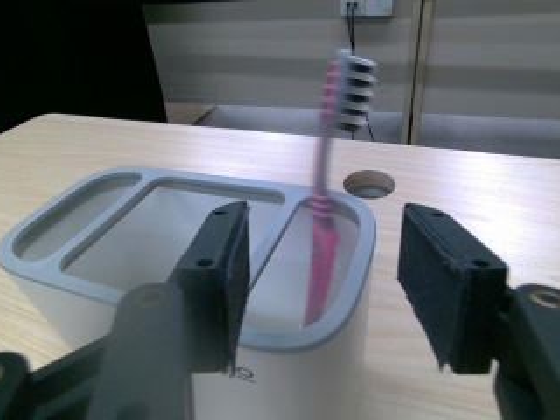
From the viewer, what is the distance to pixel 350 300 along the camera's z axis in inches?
4.61

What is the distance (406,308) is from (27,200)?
1.303 ft

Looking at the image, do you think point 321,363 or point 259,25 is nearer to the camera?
point 321,363

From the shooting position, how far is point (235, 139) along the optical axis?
47.8 centimetres

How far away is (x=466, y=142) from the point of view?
1.703 m

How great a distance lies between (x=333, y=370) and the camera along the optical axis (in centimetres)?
12.1

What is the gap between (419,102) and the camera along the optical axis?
57.54 inches

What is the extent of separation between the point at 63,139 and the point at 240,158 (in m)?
0.281

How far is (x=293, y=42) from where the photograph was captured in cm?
149.1

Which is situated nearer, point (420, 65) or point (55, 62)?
point (55, 62)

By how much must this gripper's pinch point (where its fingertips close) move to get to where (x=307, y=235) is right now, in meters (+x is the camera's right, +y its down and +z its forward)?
(0.000, 0.003, 0.055)

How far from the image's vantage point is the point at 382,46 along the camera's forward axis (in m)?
1.395

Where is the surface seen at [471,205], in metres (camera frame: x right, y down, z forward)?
(0.166, -0.004, 0.323)

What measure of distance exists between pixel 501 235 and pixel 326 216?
0.206 m

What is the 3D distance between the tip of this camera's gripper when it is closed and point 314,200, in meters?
0.047

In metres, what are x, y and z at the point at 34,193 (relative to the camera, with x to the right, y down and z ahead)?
(-0.270, -0.018, 0.423)

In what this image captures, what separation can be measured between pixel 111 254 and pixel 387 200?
0.800 ft

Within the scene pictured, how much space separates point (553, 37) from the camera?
3.920 feet

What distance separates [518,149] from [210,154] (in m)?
1.655

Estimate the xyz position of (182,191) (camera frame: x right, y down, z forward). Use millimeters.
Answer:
(-49, -9, 195)

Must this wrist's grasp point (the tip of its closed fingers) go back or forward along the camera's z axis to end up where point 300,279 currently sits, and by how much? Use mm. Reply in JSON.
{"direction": "forward", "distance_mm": 71}

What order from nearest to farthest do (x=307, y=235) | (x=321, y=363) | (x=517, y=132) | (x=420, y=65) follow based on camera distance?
(x=321, y=363) → (x=307, y=235) → (x=420, y=65) → (x=517, y=132)

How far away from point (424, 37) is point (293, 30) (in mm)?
487

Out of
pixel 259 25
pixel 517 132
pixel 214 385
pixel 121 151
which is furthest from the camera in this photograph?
pixel 517 132

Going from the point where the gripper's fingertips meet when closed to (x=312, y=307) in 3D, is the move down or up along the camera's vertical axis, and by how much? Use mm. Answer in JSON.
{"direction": "down", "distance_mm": 33}

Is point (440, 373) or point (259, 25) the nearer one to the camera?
point (440, 373)

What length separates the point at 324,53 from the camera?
4.831 ft
